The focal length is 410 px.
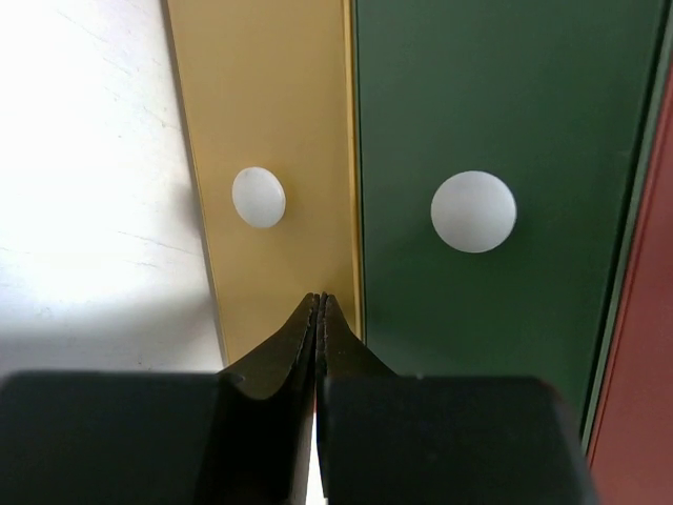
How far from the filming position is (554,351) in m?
0.112

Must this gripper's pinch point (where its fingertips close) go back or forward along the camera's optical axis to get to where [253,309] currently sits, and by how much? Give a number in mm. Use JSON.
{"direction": "forward", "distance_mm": 20}

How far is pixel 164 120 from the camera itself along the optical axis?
0.494ft

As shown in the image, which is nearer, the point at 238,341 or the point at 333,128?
the point at 333,128

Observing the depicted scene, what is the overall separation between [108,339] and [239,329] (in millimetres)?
51

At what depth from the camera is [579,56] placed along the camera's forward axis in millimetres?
86

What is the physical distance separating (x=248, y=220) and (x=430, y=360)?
3.03 inches

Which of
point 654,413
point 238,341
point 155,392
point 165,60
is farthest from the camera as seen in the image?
point 238,341

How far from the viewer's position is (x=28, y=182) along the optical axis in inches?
4.58

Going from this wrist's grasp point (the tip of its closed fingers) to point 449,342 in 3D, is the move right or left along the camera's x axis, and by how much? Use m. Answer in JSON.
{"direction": "right", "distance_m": 0.041}

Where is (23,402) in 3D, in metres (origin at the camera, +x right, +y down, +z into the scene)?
(-0.025, 0.011, 0.032)

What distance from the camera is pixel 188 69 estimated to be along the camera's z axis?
143 millimetres

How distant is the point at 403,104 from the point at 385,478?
0.098 meters

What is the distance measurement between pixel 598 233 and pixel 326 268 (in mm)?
81

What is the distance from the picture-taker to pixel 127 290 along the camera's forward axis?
148 mm

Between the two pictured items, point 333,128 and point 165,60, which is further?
point 165,60

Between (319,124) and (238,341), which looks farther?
(238,341)

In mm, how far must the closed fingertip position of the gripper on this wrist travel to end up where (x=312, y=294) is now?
5

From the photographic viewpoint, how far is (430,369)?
0.443 ft

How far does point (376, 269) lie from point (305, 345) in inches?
1.72

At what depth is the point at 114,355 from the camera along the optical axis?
14.7cm

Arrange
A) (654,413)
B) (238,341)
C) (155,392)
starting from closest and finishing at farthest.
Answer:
(155,392) < (654,413) < (238,341)

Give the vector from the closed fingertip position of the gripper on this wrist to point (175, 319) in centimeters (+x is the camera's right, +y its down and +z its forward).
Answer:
(-6.0, 0.8, 1.9)

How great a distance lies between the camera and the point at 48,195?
0.398 ft

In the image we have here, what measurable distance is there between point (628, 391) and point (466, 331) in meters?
0.043

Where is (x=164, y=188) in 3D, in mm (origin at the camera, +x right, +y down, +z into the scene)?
(-65, -26, 155)

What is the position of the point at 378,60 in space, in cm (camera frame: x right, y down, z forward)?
(1.1, -5.2, 10.8)
